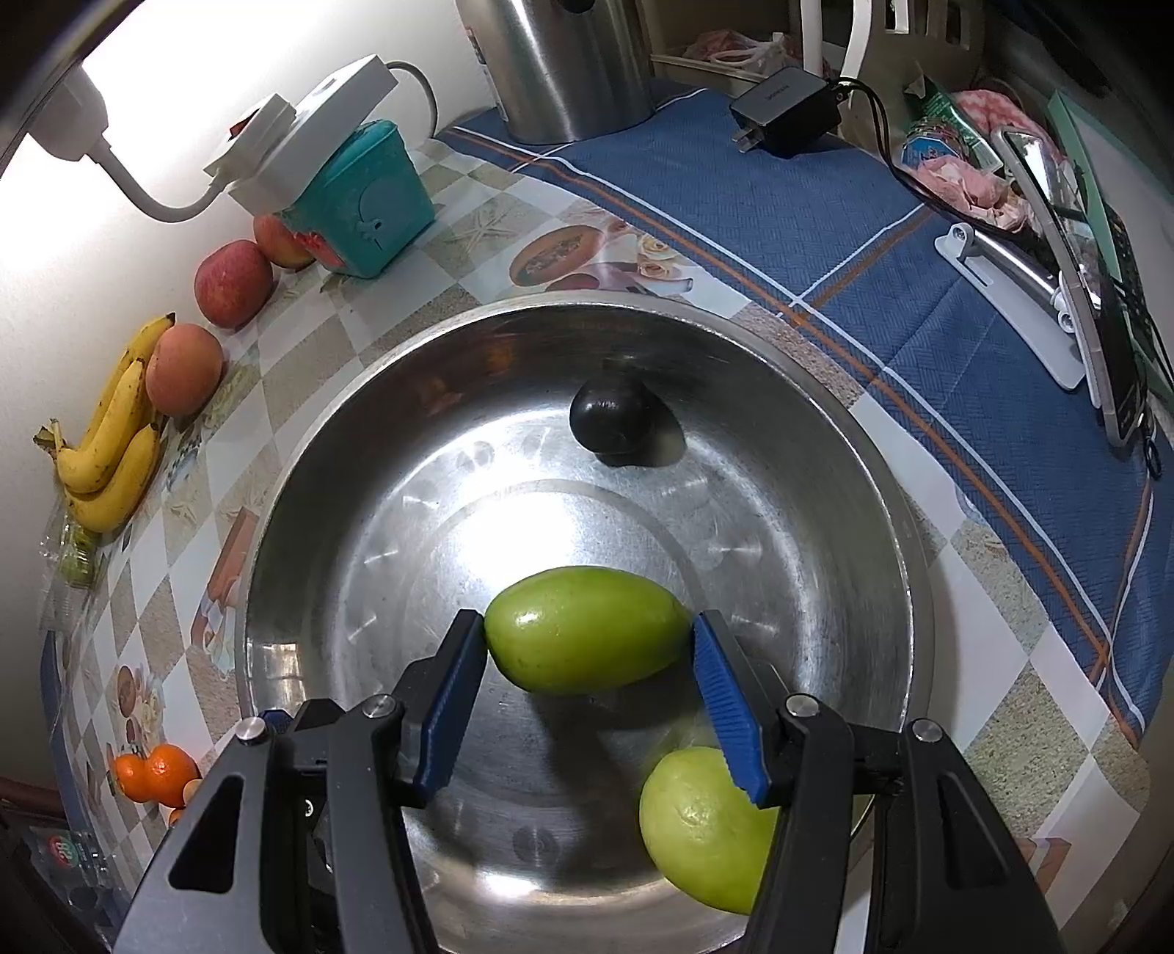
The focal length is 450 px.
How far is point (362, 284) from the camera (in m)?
0.238
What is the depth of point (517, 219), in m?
0.223
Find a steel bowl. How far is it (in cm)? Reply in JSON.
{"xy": [442, 481], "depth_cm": 17.1}
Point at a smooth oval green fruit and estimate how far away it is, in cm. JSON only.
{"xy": [569, 627], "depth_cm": 10.5}
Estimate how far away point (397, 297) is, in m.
0.222
